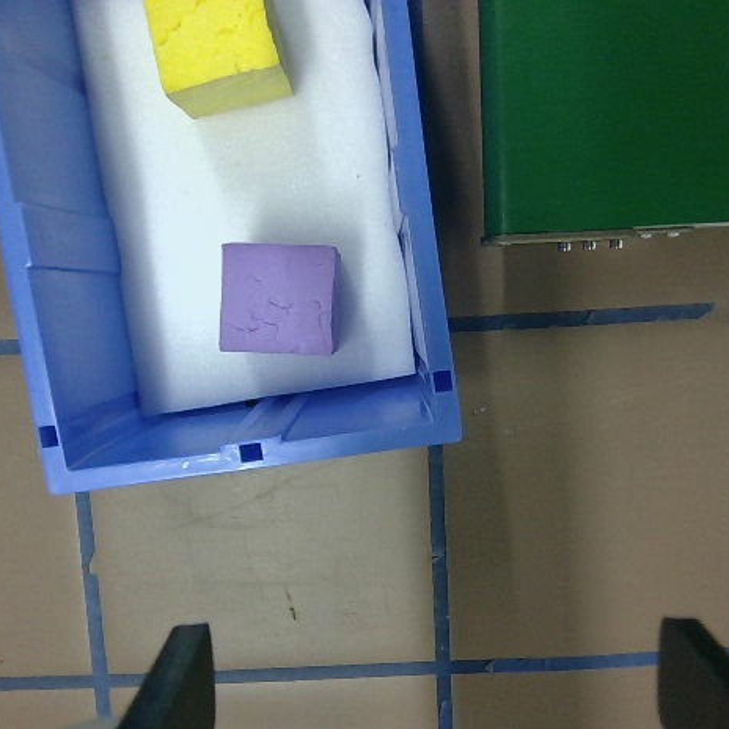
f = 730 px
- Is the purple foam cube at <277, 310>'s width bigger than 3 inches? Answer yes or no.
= No
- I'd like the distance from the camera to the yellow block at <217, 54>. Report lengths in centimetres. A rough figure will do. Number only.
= 37
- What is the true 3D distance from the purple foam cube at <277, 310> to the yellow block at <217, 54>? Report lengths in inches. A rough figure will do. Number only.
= 5
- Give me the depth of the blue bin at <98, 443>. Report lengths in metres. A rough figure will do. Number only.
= 0.38
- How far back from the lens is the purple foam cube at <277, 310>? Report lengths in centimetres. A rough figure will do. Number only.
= 39
